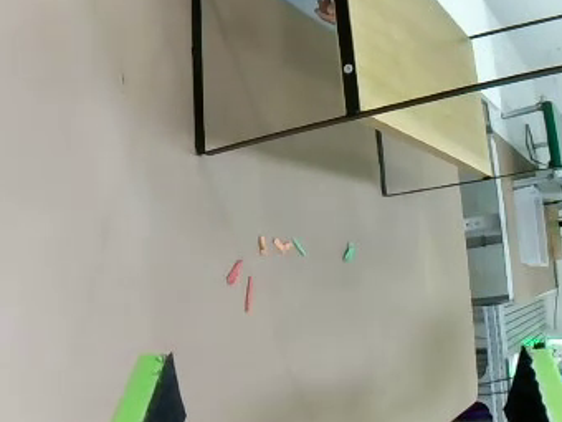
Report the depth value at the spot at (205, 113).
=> Its depth is about 54.2 cm.
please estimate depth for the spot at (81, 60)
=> About 42.5 cm.
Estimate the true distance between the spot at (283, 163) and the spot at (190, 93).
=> Roughly 15.0 cm in a straight line.
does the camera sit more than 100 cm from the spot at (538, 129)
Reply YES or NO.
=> YES
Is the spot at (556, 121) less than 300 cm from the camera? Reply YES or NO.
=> YES
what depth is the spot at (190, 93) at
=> Maybe 52.9 cm.
